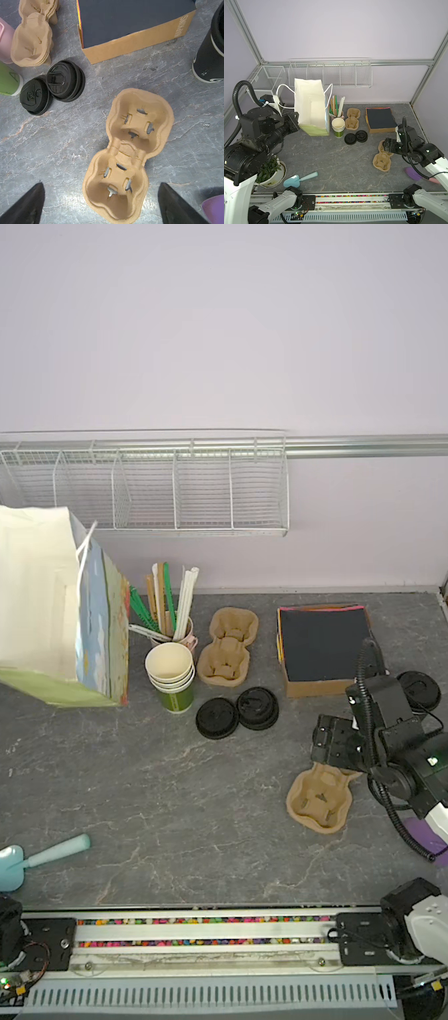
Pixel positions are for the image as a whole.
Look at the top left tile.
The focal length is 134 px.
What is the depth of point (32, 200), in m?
0.09
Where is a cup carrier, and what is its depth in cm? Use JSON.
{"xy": [139, 123], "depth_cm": 27.2}
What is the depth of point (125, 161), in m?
0.23
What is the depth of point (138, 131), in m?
0.27
